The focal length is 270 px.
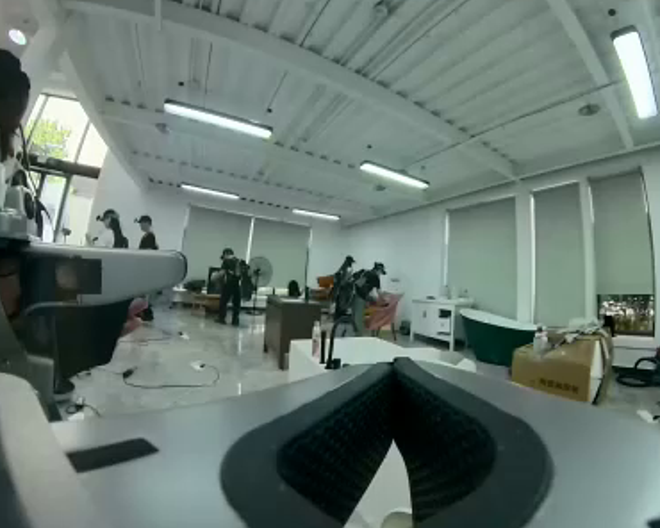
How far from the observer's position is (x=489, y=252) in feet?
12.243

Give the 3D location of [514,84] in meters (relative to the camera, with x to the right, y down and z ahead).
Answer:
(1.587, -1.595, 1.709)

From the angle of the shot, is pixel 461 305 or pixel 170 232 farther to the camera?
pixel 170 232

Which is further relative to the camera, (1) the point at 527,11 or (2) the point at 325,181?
(2) the point at 325,181

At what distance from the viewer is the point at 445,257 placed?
4.471m

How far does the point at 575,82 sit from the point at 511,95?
62.2 cm

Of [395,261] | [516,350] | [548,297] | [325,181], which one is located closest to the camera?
[516,350]

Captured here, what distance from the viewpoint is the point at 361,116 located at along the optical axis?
275.1 cm

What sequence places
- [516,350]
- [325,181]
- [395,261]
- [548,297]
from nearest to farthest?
[516,350] < [548,297] < [325,181] < [395,261]

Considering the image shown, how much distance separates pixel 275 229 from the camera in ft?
17.635

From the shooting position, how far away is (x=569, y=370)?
156.3 cm

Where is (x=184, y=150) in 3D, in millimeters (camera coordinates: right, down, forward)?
(-2442, -1758, 4088)

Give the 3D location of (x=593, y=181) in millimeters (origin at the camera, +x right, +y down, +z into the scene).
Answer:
(3391, -1018, 2368)

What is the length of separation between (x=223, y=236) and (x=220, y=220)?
0.345 meters

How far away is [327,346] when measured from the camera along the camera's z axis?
1514 millimetres

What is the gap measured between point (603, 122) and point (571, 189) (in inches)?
44.02

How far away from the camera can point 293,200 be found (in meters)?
5.333

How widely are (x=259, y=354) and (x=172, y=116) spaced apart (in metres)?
3.188

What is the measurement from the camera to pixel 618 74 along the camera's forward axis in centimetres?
108.8

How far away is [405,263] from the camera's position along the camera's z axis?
523.8 centimetres

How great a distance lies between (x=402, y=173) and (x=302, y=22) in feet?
7.548

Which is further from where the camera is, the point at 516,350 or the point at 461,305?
the point at 461,305

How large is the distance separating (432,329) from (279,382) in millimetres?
2611
